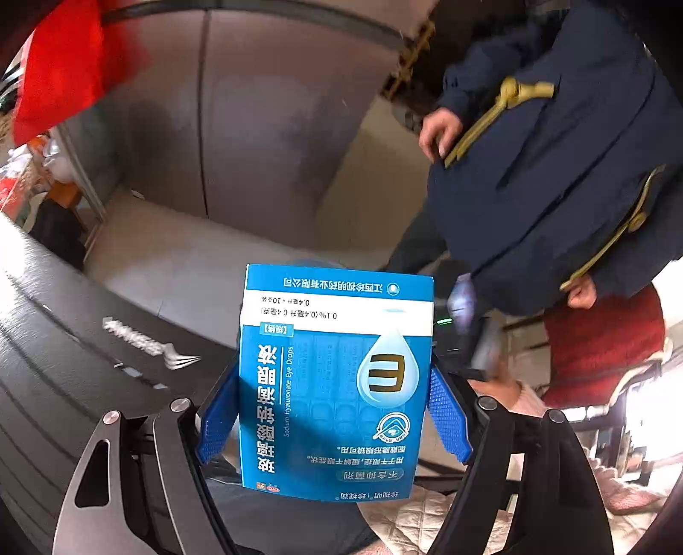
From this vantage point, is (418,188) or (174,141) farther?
(418,188)

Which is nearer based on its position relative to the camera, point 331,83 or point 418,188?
point 331,83

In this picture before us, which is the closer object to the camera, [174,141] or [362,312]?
[362,312]

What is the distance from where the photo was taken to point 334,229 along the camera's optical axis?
1230 mm

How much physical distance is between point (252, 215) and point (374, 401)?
980mm

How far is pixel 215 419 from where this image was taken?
2.95 inches

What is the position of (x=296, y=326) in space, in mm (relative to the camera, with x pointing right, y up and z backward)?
(-15, -14, -99)

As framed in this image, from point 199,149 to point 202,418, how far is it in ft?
2.880

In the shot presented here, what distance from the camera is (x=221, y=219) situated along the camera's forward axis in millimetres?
1008

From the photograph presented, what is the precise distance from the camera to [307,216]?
90.4 cm

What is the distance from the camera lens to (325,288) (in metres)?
0.103

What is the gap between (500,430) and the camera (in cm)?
6.1

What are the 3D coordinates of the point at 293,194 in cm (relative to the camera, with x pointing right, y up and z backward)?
(-14.0, 31.1, -81.5)

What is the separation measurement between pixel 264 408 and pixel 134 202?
4.396 ft

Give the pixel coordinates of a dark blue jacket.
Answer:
(555,179)

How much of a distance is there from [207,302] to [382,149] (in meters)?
1.473

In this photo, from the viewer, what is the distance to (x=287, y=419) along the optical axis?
0.093 meters

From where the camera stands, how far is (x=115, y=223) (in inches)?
34.36
